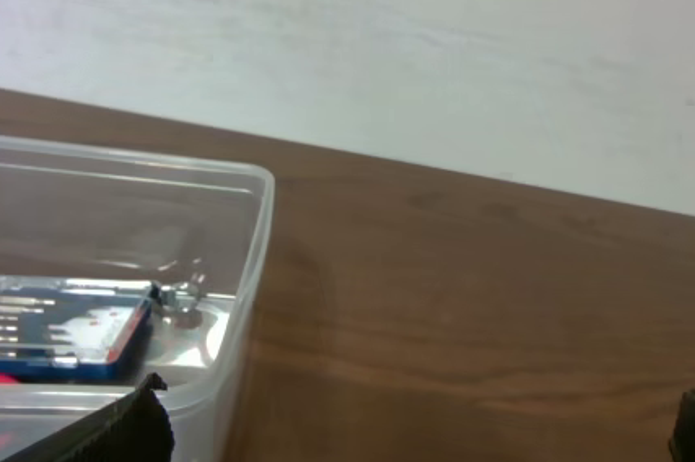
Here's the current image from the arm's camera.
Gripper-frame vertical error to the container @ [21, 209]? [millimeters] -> 47 mm down.
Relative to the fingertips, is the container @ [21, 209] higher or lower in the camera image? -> Higher.
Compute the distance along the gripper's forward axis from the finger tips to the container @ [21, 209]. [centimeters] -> 23.1 cm.
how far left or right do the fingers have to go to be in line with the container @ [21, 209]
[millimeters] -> 248 mm left.
